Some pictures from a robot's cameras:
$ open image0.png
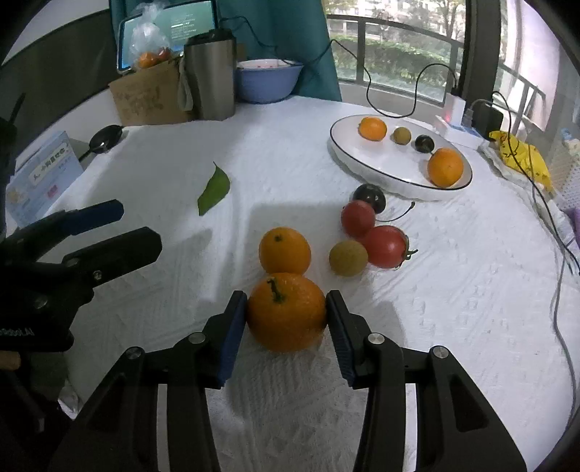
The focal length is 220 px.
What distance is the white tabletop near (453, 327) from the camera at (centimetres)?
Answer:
~11.2 centimeters
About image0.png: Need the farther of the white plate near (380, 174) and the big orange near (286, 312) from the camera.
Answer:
the white plate
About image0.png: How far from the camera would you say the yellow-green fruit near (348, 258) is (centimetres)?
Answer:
~13.5 centimeters
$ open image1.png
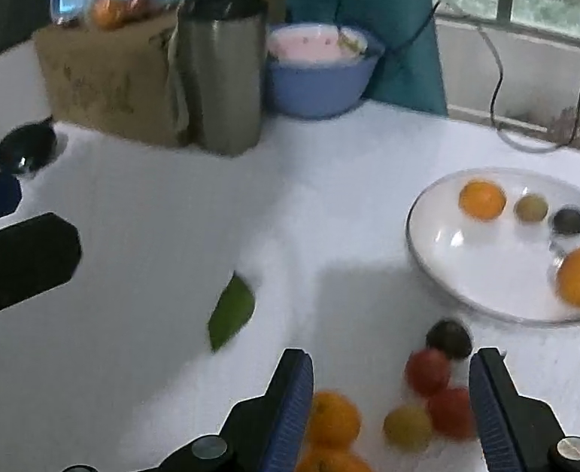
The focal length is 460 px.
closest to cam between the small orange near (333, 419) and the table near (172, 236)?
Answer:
the small orange
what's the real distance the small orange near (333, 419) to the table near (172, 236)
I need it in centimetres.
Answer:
~22.3 centimeters
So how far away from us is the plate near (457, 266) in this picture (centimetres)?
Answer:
~32.0 centimeters
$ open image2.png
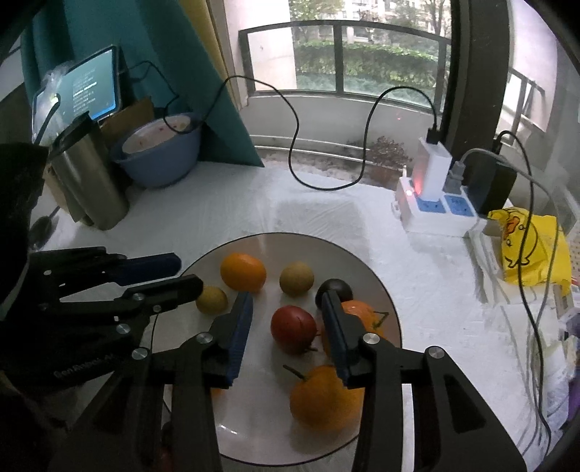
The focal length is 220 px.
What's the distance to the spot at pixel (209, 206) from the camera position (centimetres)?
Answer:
~26.9 centimeters
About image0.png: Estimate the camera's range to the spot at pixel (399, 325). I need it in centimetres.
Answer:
~12.0 centimeters
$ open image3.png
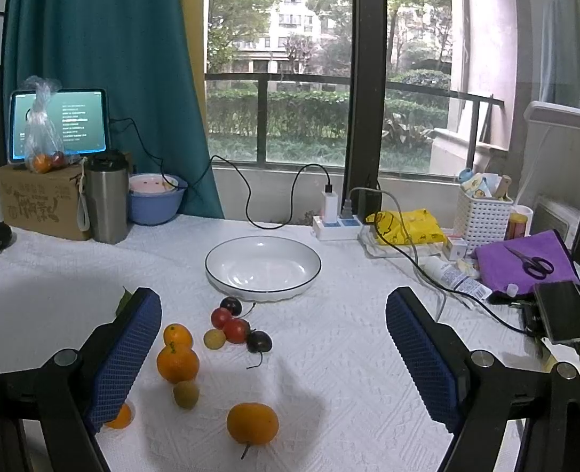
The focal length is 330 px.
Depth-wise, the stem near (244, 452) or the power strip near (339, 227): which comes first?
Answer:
the stem
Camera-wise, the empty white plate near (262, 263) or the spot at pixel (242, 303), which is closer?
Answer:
the spot at pixel (242, 303)
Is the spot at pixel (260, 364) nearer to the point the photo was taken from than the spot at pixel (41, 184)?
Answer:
yes
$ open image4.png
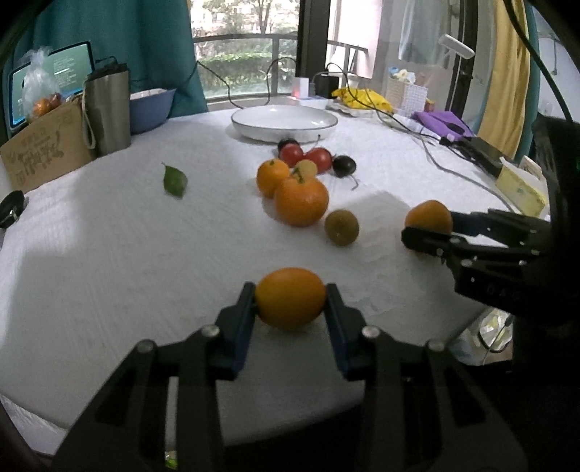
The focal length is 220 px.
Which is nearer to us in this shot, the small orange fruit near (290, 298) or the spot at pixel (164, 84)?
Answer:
the small orange fruit near (290, 298)
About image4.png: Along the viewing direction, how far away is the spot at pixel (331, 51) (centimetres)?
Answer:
~155.2 centimeters
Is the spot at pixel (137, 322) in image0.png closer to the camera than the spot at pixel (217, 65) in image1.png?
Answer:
yes
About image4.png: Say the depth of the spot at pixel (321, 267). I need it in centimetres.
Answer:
~15.0 centimeters
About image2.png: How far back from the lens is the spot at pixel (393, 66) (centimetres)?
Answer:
~112.2 centimeters
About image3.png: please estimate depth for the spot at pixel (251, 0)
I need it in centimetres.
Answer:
~62.8 centimeters
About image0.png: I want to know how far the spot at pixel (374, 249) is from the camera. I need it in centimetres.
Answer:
~13.9 centimeters
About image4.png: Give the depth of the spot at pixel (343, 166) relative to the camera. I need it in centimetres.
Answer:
~23.4 centimeters
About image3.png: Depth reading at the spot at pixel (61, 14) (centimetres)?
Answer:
~50.5 centimeters
